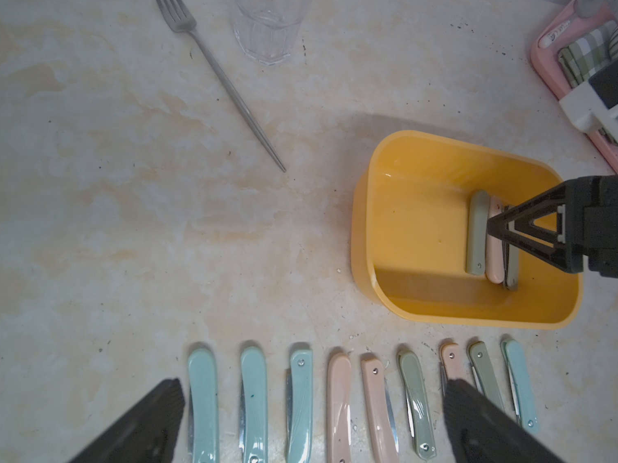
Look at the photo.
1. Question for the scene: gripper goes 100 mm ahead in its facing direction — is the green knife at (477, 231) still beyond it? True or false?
true
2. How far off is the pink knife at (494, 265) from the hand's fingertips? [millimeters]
315 mm
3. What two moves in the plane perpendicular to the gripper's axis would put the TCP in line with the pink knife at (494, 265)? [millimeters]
right 224 mm; down 94 mm
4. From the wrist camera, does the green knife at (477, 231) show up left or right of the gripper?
right
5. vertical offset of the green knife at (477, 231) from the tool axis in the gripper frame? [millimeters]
down 63 mm
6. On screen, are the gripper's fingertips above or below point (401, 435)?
above
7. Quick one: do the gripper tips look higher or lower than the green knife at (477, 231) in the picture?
lower
